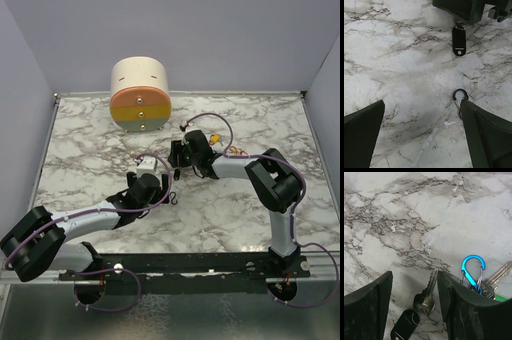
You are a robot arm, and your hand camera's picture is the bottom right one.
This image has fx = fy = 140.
side offset the silver metal key at pixel (429,289) (m):
0.017 to the right
left/right shift for the blue metal carabiner at pixel (472,268) (m):
0.061 to the right
the blue metal carabiner at pixel (472,268) z distance from camera (m):
0.144
